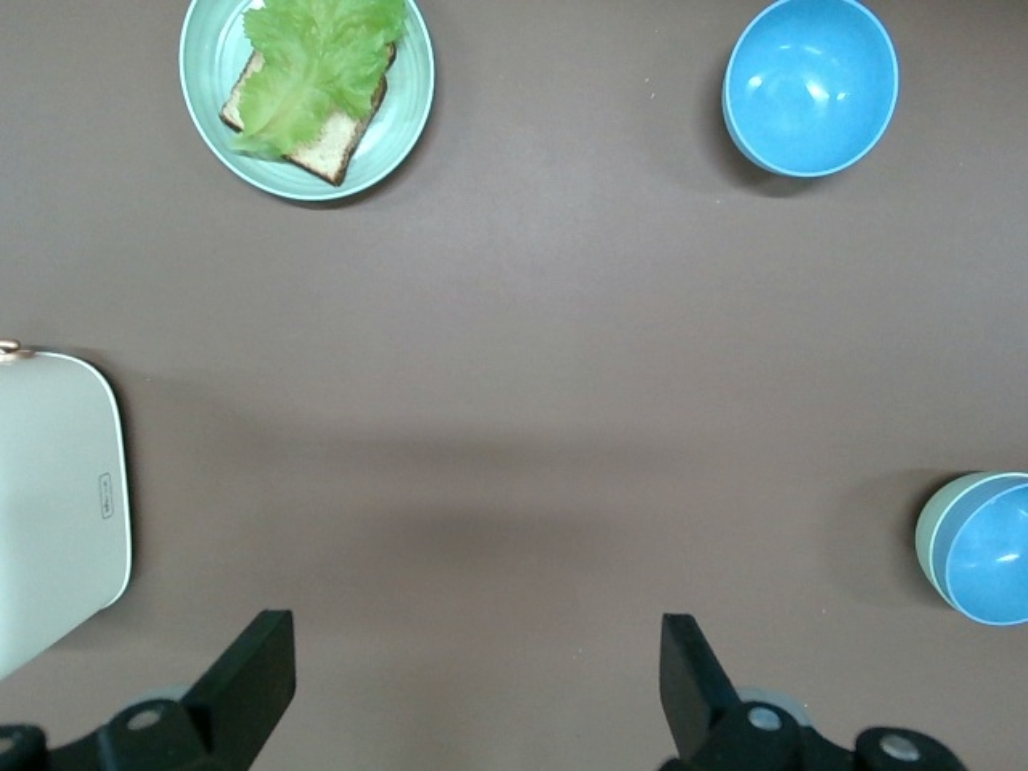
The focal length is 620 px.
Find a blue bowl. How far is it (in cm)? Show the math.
Location: (972, 526)
Edges: (971, 476), (971, 617)
Apparent span = 617 - 476 = 141 px
Real span ≈ 12.2 cm
Depth = focal length * real span / apparent span = 620 * 12.2 / 141 = 53.6 cm
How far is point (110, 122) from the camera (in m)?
0.507
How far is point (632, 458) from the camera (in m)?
0.563
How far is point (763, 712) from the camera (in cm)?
10.5
